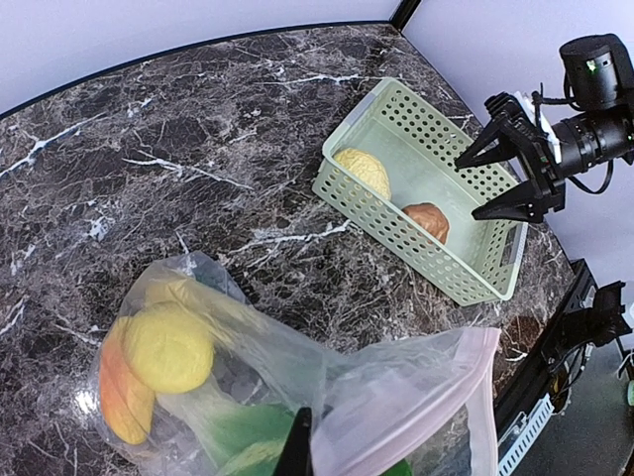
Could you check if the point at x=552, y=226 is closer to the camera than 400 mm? No.
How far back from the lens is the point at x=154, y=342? Roughly 217 mm.
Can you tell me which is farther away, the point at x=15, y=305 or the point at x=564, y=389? The point at x=564, y=389.
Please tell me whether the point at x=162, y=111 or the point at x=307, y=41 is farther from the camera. The point at x=307, y=41.
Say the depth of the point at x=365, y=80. Roughly 556 mm.
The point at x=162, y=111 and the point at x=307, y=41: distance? Roughly 309 mm.
